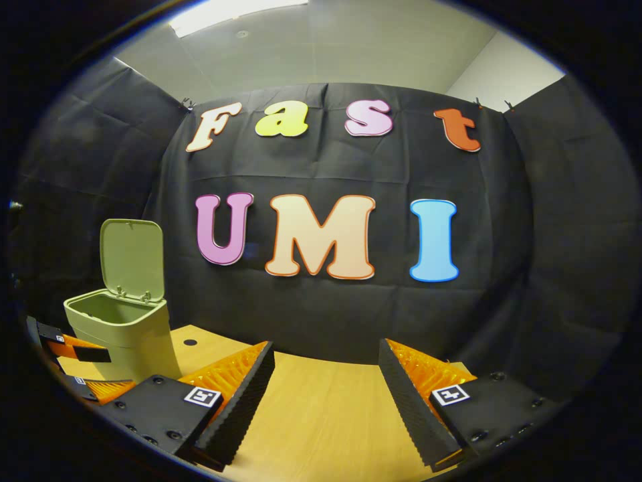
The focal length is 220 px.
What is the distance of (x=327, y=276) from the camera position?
0.642 m

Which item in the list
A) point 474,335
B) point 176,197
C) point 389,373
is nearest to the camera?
point 389,373

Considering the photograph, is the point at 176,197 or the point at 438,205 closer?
the point at 438,205

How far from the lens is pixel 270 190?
0.708 m

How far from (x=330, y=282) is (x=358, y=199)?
0.308 m

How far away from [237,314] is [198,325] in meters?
0.220

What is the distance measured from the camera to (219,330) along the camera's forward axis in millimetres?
692

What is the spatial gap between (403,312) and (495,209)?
0.519m

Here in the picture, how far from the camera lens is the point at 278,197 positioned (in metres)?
0.701

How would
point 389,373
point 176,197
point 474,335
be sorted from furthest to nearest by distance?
point 176,197
point 474,335
point 389,373

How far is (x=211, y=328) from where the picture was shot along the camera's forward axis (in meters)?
0.697

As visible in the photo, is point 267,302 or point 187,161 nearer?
point 267,302

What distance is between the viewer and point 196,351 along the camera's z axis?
0.516 meters

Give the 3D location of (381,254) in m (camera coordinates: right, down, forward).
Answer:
(0.181, 0.046, 0.620)

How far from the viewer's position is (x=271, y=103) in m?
0.789

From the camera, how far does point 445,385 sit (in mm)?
71

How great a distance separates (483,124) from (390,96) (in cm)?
45.7

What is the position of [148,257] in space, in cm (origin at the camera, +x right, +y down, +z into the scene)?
(-38.0, 3.7, 35.5)

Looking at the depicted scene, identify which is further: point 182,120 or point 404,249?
point 182,120

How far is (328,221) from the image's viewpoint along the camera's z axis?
2.178 ft

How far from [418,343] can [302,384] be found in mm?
393

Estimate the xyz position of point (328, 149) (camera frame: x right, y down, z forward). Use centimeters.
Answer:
(2.6, -37.8, 71.6)

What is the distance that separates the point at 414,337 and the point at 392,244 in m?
0.351
